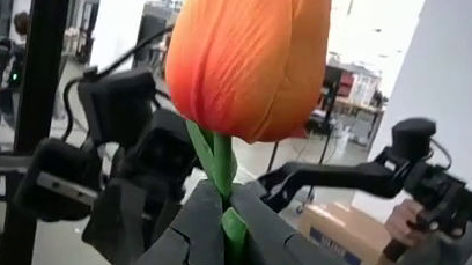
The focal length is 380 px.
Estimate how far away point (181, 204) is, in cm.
29.2
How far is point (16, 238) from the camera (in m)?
0.512
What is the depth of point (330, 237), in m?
2.958
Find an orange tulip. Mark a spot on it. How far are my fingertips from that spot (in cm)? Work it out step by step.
Where the fingertips would meet: at (226, 202), depth ~ 11.0 cm
Orange tulip: at (253, 30), depth ~ 8.0 cm
Forward = object depth - fingertip depth = 8.0 - 11.0 = -3.0 cm
Right of the fingertips ~ 0.3 cm
Down from the fingertips ~ -4.2 cm
Distance = sqrt(forward**2 + right**2 + down**2) = sqrt((-3.0)**2 + 0.3**2 + (-4.2)**2) = 5.2 cm
